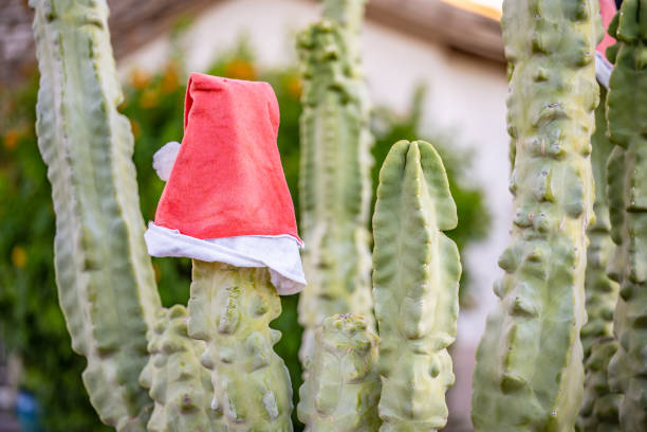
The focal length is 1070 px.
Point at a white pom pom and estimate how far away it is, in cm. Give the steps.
Pixel: (165, 159)
Edges: (160, 178), (173, 141)
Size in the image = sqrt((173 - 160)^2 + (178 - 141)^2) = 39 px
True size: about 6.6 cm
Distance = focal length * true size / size in the image = 1070 * 6.6 / 39 = 181.1 cm
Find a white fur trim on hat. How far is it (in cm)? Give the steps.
Pixel: (237, 252)
Edges: (144, 235), (302, 269)
Size in the image = sqrt((302 - 144)^2 + (269 - 235)^2) = 162 px
True size: about 24.6 cm
Distance = focal length * true size / size in the image = 1070 * 24.6 / 162 = 162.5 cm
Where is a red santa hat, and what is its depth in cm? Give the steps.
Pixel: (227, 183)
Edges: (208, 75), (240, 266)
Size in the image = sqrt((240 - 208)^2 + (266 - 75)^2) = 194 px
True size: about 29.8 cm
Distance = focal length * true size / size in the image = 1070 * 29.8 / 194 = 164.4 cm
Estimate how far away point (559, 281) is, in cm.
155.8
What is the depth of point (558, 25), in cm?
158.4
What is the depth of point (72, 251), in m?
1.87
